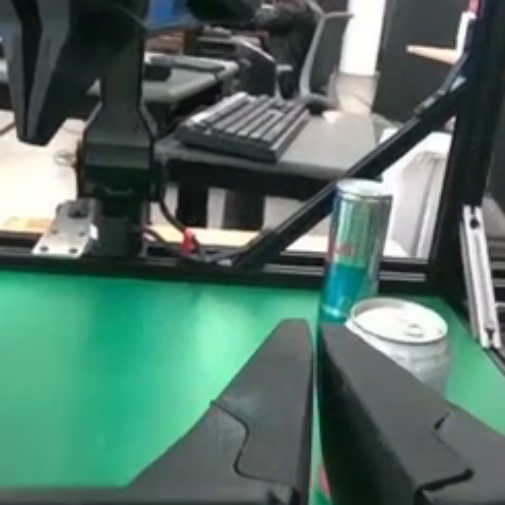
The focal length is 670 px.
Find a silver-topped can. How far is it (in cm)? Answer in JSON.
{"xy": [363, 198], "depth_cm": 60.4}
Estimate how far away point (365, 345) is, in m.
0.10
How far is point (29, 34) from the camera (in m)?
0.32
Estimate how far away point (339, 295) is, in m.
0.63
